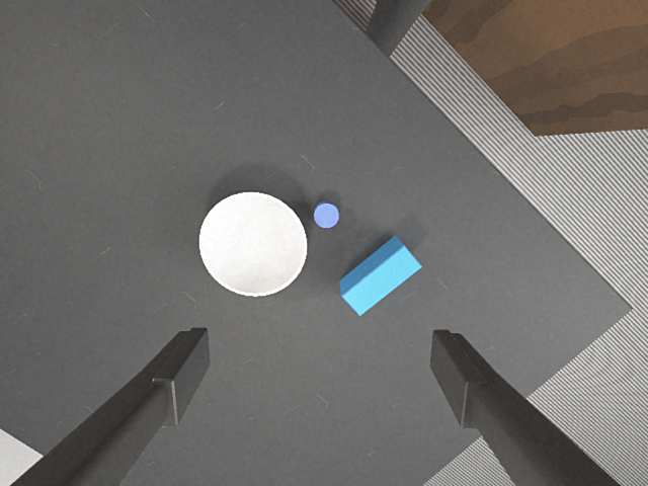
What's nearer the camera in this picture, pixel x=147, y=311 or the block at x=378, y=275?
The block at x=378, y=275.
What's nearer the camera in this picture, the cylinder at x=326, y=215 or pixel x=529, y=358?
The cylinder at x=326, y=215.
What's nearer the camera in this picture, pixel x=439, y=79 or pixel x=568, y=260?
Pixel x=568, y=260.
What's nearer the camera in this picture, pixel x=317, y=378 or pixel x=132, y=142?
Pixel x=132, y=142.
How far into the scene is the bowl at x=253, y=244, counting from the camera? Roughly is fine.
446 mm.
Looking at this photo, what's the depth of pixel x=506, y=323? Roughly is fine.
479 mm.
